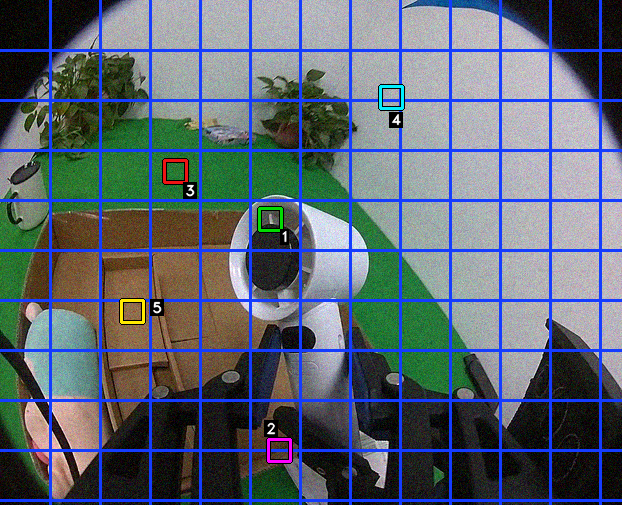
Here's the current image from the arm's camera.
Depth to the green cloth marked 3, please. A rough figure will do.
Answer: 486 millimetres
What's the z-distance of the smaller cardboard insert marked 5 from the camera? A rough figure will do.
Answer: 202 millimetres
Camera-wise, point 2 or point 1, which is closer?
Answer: Point 1
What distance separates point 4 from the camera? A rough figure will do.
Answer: 679 millimetres
